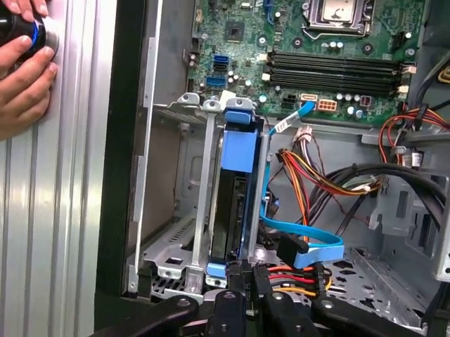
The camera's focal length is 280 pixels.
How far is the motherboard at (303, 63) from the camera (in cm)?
30.4
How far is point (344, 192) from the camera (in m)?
0.263
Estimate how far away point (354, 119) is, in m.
0.314
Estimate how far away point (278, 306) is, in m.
0.105
